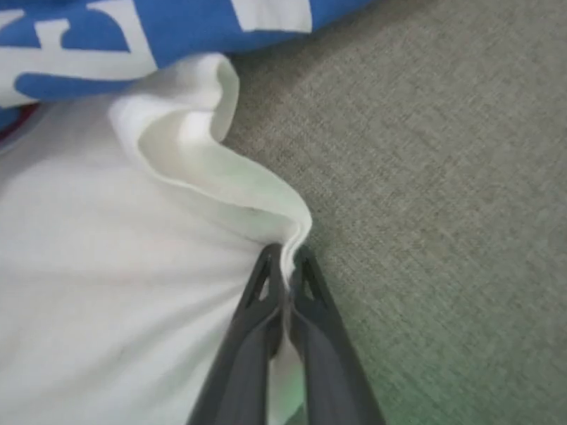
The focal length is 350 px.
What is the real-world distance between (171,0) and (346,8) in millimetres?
52

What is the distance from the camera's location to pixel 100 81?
8.4 centimetres

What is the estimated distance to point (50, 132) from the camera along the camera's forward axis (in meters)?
0.097

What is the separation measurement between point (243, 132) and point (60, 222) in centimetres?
5.8

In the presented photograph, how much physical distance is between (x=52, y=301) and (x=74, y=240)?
0.057ft

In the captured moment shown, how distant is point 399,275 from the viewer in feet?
0.338

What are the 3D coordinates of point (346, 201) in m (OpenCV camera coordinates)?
(0.019, -0.003, 0.107)

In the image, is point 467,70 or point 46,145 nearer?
point 46,145

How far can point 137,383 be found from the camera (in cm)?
9.2

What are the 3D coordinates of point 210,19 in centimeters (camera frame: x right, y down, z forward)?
(-1.9, -5.0, 8.9)

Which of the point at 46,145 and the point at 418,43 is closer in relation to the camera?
the point at 46,145

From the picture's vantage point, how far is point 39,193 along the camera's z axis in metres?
0.095

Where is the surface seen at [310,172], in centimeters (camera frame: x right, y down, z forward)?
(0.8, -1.3, 10.9)

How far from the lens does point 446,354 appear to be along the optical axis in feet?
0.326

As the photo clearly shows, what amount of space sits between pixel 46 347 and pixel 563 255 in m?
0.154

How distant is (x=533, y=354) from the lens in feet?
0.330

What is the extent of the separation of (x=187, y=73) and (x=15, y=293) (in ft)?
0.249

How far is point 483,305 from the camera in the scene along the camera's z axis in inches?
4.04

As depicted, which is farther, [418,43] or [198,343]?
[418,43]

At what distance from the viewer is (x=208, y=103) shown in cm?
9.2
